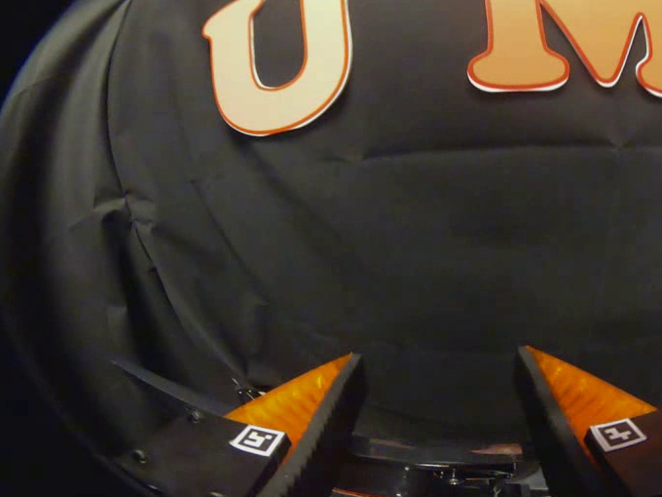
<question>How far into the scene is the black cloth wall at <433, 241>, counting from the camera?</question>
<answer>Maybe 38.9 cm.</answer>
<question>From the camera, how far is the spot at pixel <478, 19>?</question>
<answer>Around 23.2 cm.</answer>
<question>Find which of the spot at pixel <611, 184> and the spot at pixel <286, 107> lies farther from the camera.</question>
<answer>I'd go with the spot at pixel <286, 107>.</answer>
<question>what depth is the spot at pixel <449, 138> at</question>
<answer>31.8 cm or so.</answer>
<question>i need the depth for the spot at pixel <378, 238></question>
<answer>42.7 cm.</answer>
<question>Measure the spot at pixel <304, 218> to the spot at pixel <286, 107>, straight line.</question>
<answer>My estimate is 18.4 cm.</answer>
<question>How far is the spot at pixel <304, 218> from where the picture was taken?</question>
<answer>It's 47.4 cm away.</answer>
<question>does the spot at pixel <298, 260> exceed 80 cm in distance from the camera
(yes/no)</question>
<answer>No.</answer>
